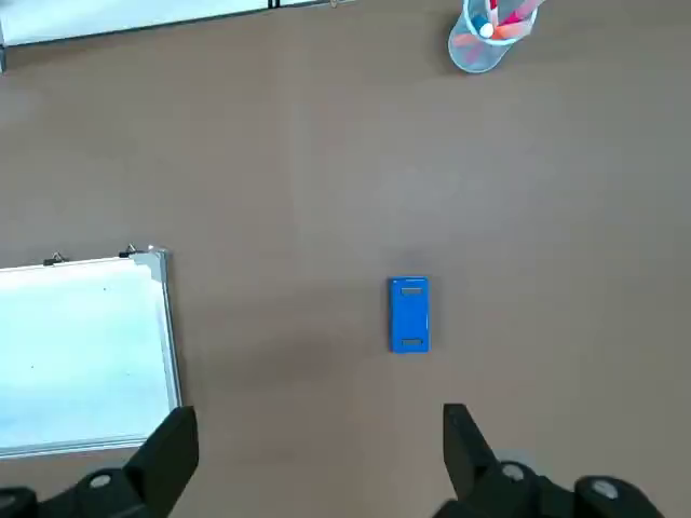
Q: How much farther forward along the gripper's pointing direction is the blue eraser at pixel (408, 291) than the fingertips?
A: 43.2 centimetres
Q: In this picture, the blue eraser at pixel (408, 291) is left of the gripper or right?
A: right
